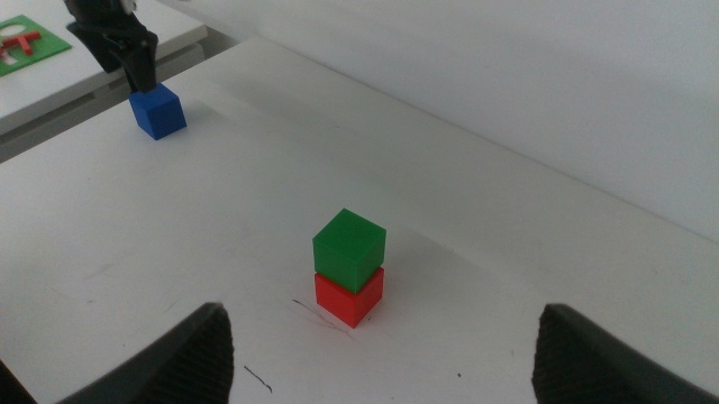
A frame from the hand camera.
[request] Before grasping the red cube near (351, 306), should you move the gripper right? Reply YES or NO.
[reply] NO
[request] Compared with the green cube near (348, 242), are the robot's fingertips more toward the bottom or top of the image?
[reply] bottom
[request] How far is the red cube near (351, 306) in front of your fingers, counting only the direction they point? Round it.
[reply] around 32 centimetres
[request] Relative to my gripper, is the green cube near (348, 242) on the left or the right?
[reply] left
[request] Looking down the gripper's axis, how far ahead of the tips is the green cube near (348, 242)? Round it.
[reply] around 31 centimetres
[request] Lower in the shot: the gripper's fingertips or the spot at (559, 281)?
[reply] the gripper's fingertips
